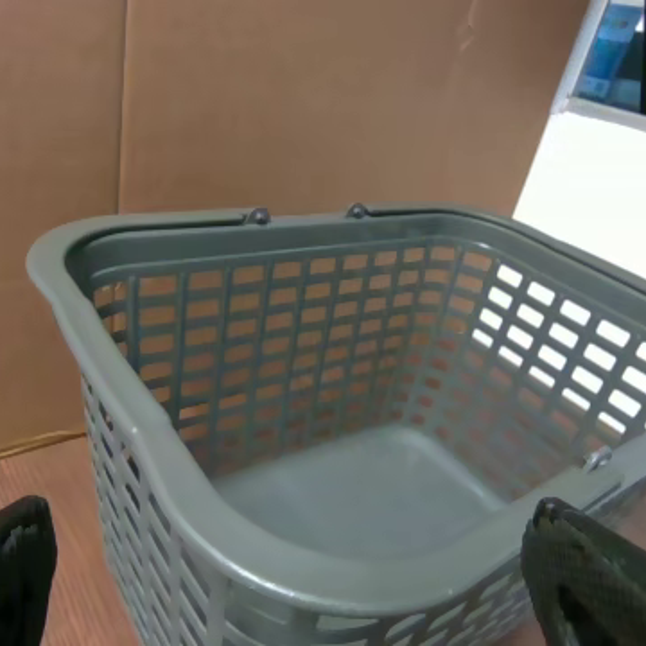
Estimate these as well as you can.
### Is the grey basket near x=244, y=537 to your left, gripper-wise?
yes

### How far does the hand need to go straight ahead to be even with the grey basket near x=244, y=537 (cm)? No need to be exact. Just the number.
6

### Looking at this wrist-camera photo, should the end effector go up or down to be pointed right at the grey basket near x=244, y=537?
down

